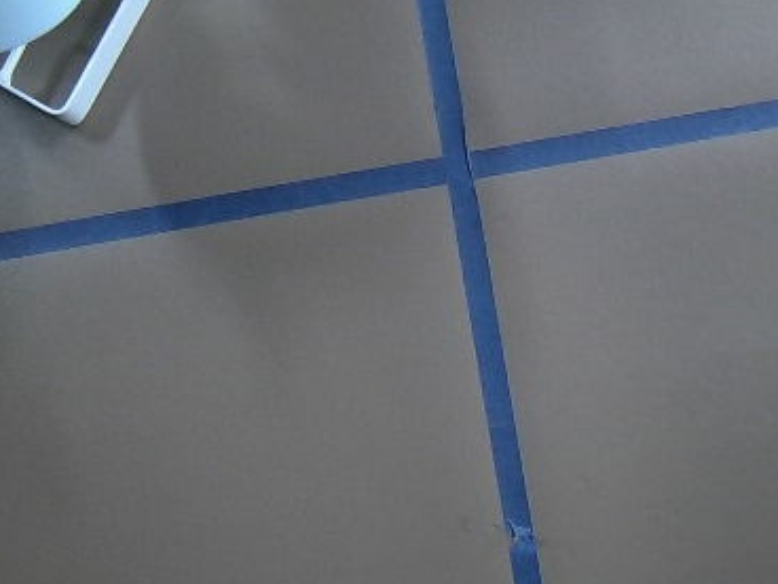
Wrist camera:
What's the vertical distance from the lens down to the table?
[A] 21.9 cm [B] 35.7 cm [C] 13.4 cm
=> [B]
